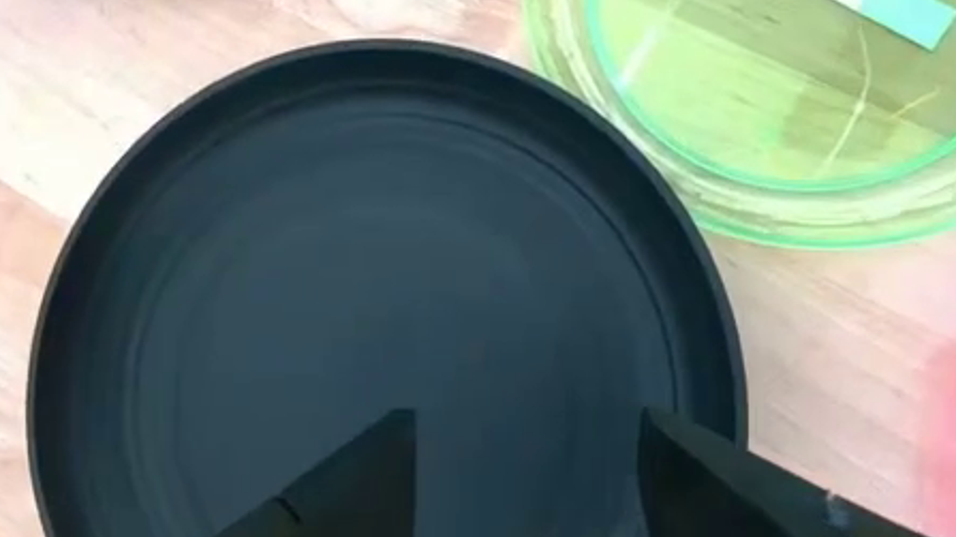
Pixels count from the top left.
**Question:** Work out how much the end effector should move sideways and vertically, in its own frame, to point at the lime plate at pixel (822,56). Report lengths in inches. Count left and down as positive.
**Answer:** [-3.4, -2.2]

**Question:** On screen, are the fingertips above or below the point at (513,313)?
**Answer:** below

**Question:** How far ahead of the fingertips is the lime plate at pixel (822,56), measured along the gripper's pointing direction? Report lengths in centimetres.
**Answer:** 10.2

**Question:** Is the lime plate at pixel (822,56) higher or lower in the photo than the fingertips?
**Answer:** higher

